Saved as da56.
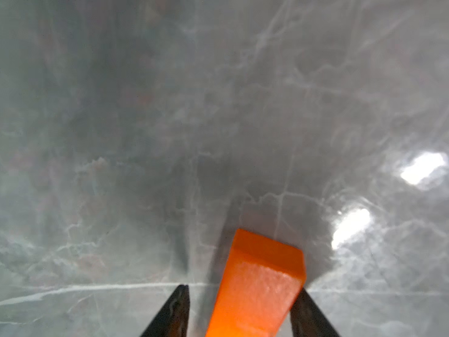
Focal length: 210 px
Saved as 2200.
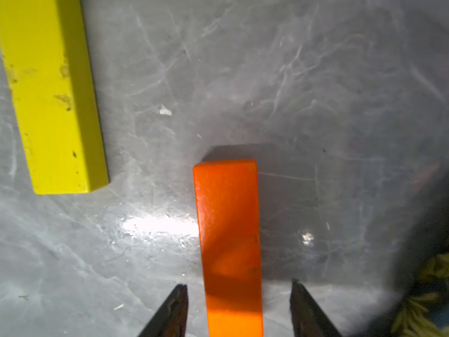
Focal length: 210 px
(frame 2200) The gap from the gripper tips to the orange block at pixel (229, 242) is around 3 centimetres.
